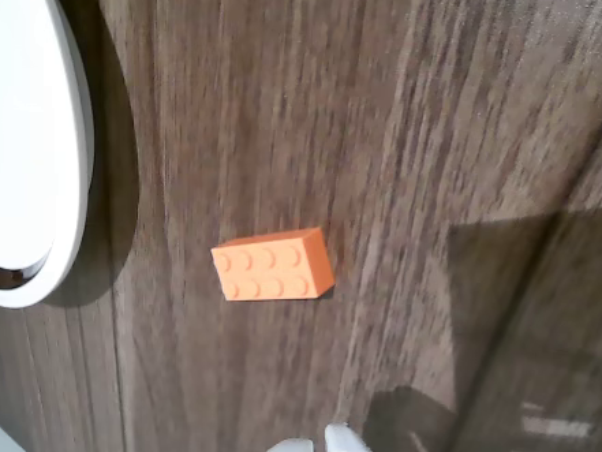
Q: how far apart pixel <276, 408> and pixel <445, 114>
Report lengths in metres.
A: Looks like 0.117 m.
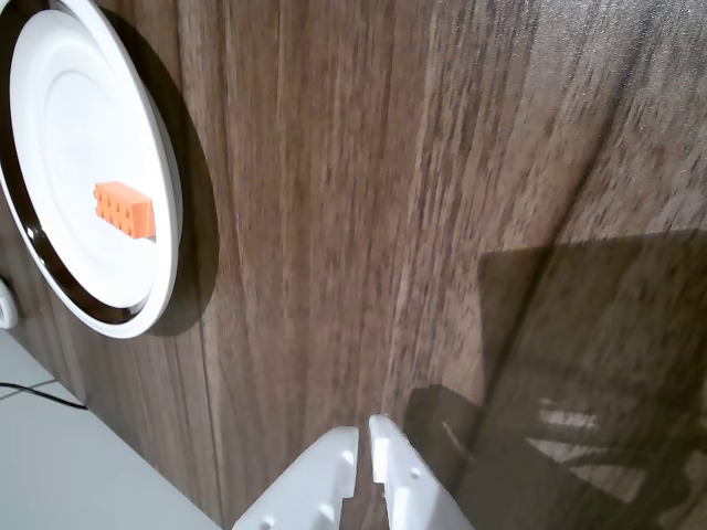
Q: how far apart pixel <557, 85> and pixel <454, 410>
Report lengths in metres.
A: Looks like 0.103 m.
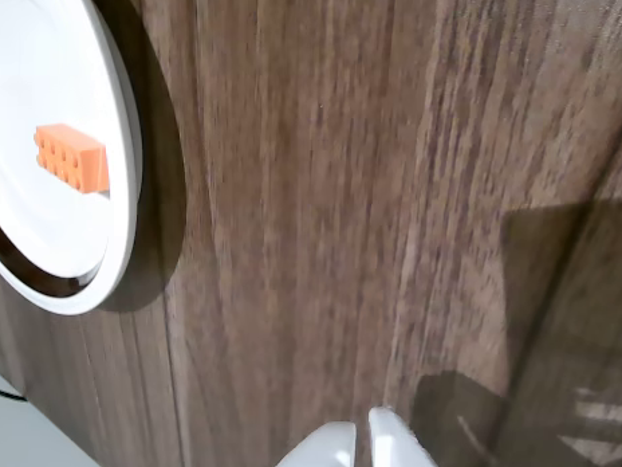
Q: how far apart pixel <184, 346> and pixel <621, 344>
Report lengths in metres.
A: Looks like 0.180 m.
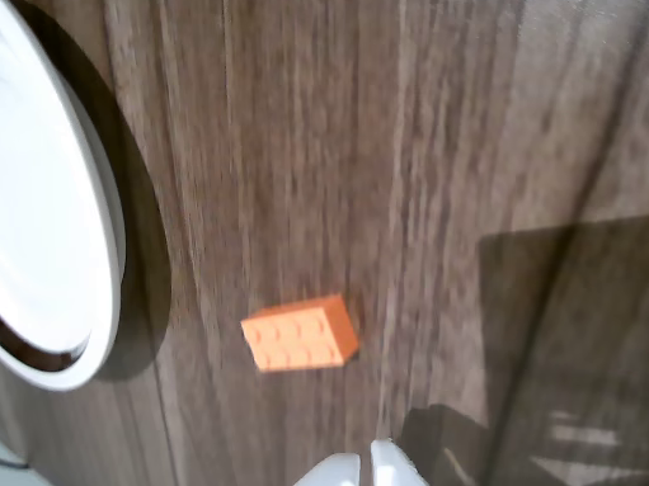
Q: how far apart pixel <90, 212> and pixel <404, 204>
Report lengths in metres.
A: Looks like 0.106 m.
